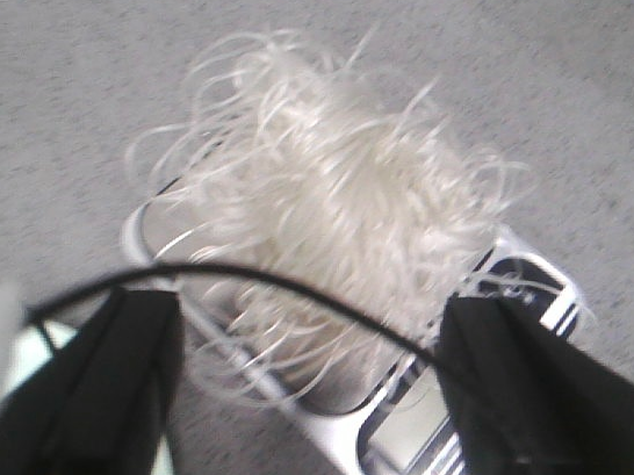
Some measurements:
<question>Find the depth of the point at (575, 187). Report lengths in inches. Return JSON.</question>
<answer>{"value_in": 13.4}</answer>
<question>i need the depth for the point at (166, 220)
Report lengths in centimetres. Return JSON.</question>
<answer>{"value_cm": 27.0}</answer>
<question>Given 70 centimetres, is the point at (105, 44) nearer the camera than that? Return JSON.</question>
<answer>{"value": true}</answer>
